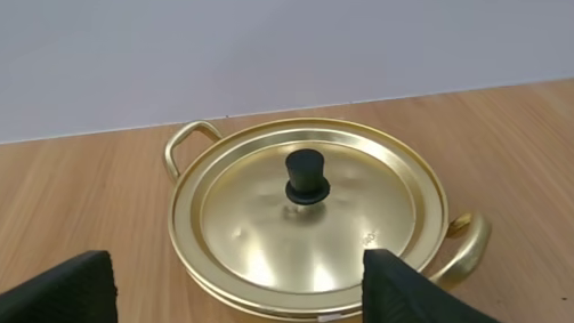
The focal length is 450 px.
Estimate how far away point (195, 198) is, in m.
0.282
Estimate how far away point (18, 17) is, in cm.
40.4
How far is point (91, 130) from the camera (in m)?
0.486
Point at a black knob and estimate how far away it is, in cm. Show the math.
Pixel: (306, 177)
Edges: (307, 148), (307, 204)
Size in the image = 204 − 148 = 56 px
Actual size ≈ 3.3 cm
Depth = focal length × actual size ÷ size in the image = 450 × 3.3 ÷ 56 = 26.5 cm
